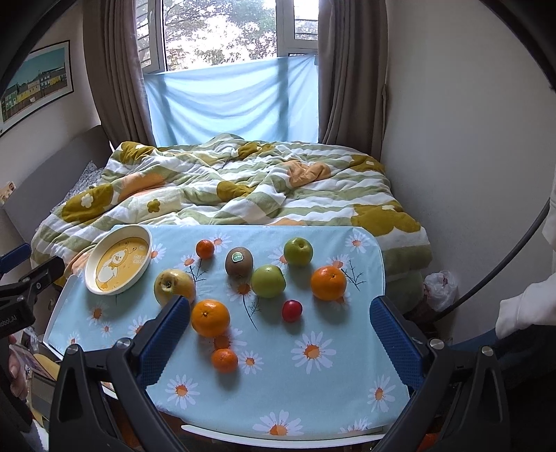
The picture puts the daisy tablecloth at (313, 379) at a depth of 9.7 inches.
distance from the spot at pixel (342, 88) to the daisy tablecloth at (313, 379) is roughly 55.9 inches
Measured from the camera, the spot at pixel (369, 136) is 50.0 inches away.
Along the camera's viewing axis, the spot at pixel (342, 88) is 41.3 inches out.
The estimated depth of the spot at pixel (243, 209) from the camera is 27.6 inches.
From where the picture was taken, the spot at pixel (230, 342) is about 11.4 inches away.
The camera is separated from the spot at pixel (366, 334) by 11.4 inches.
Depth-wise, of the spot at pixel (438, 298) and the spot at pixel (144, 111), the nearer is the spot at pixel (438, 298).
